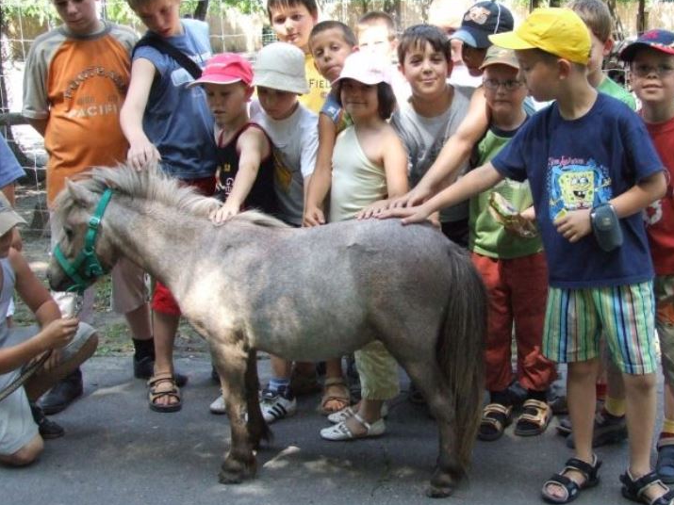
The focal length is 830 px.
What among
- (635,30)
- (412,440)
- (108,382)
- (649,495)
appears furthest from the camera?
(635,30)

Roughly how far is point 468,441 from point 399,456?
441 mm

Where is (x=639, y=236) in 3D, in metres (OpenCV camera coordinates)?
(1.18, -0.06, 3.14)

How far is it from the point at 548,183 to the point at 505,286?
88cm

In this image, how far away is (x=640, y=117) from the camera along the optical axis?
10.6 ft

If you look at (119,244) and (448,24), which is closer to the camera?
(119,244)

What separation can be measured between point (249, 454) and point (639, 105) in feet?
7.84

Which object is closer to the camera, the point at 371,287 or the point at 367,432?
the point at 371,287

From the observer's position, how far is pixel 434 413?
11.5 feet

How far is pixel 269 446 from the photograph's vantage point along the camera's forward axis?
13.1 ft

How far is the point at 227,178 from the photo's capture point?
4285mm

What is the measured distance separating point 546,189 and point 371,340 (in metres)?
0.97

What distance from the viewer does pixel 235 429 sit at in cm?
367

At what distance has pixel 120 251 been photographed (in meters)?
3.80

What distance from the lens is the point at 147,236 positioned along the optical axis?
147 inches

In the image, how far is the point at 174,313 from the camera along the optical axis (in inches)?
179

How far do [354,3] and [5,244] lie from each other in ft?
23.6

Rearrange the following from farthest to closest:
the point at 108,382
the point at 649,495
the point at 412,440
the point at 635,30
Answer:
the point at 635,30, the point at 108,382, the point at 412,440, the point at 649,495

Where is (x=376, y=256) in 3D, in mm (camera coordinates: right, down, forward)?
(164, 18, 3396)

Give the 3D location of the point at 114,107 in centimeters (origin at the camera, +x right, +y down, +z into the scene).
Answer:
(-119, -78, 453)

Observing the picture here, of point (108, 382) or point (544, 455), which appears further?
point (108, 382)

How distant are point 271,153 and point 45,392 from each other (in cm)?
169

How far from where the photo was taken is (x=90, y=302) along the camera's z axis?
5.04 meters
